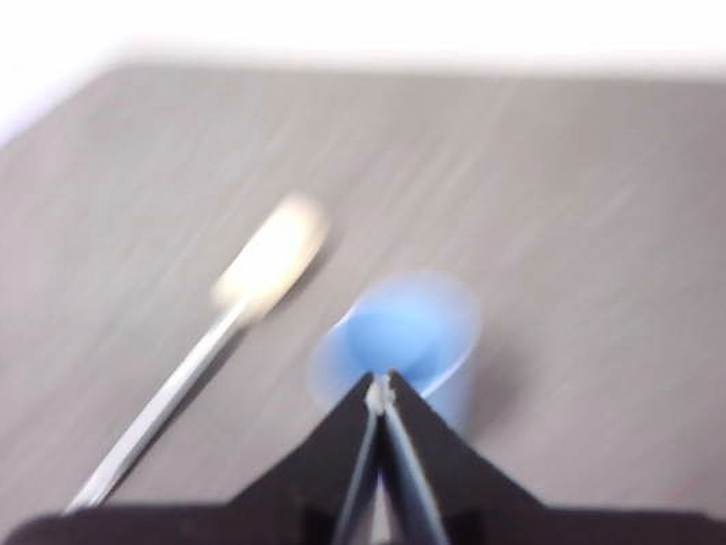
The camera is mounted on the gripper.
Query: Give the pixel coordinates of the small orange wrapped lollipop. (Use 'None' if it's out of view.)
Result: None
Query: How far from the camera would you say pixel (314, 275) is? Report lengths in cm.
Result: approximately 55.9 cm
